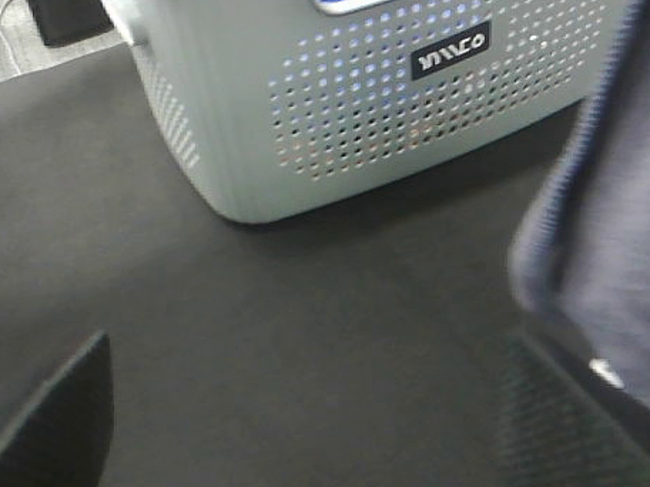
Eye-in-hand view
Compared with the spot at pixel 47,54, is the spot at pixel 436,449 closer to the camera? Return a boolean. true
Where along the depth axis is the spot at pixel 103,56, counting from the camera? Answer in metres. 0.671m
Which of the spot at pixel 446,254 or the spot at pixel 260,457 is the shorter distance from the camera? the spot at pixel 260,457
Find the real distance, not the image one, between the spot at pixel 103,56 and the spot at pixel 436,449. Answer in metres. 0.493m
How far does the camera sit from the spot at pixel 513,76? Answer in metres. 0.483m
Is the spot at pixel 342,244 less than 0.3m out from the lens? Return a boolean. false
